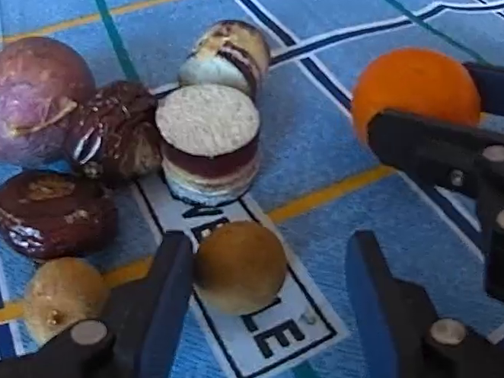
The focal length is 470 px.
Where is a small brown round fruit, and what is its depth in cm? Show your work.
Pixel: (240, 265)
Endpoints: (241, 221), (241, 314)
Apparent span = 314 - 221 = 93 px
Real span ~ 2.6 cm
Depth = focal length * real span / apparent span = 470 * 2.6 / 93 = 13.1 cm
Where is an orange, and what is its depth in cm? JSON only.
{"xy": [416, 101], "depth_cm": 14.5}
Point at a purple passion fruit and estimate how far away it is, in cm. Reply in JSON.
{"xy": [31, 101], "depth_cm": 13.9}
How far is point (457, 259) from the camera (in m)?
0.143
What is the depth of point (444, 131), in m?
0.122
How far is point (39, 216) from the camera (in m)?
0.119
